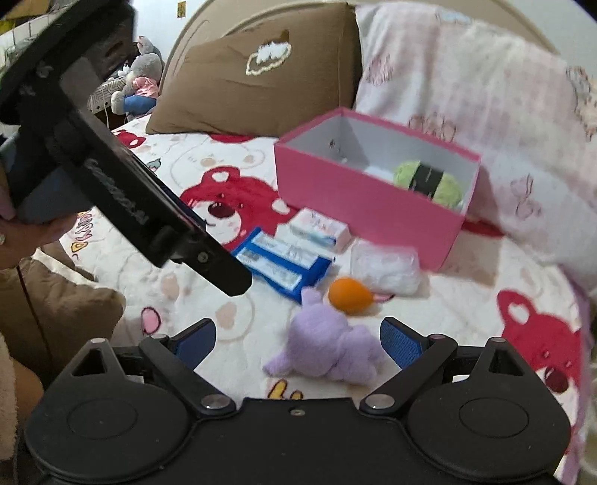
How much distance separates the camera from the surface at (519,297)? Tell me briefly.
30.8 cm or so.
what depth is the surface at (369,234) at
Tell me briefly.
Close to 38.8 cm.
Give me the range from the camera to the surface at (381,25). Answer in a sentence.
That's 39.3 cm.
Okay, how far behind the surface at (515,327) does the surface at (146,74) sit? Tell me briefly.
Around 70.3 cm, I think.
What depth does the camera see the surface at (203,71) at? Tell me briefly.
Estimated at 65.7 cm.
